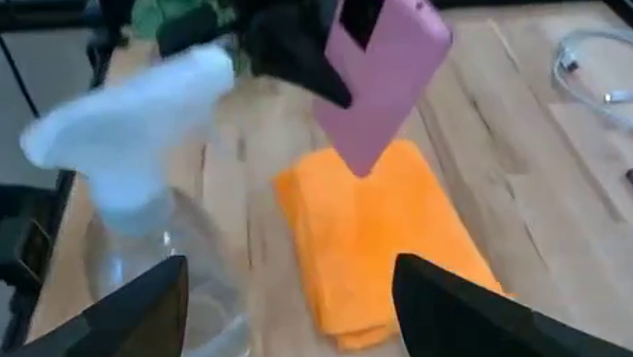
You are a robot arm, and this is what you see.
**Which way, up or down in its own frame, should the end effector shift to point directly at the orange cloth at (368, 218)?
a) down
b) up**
a

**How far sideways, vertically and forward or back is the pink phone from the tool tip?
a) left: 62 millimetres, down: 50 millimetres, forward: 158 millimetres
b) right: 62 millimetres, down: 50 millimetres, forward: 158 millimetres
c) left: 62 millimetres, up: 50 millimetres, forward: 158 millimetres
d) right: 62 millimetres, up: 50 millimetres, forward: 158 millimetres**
d

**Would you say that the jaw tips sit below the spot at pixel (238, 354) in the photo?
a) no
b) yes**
a

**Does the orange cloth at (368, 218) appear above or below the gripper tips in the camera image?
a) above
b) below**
a

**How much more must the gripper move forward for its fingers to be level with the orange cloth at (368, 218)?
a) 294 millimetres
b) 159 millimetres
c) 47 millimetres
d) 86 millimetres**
a

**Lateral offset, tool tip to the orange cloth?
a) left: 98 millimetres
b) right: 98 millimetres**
b

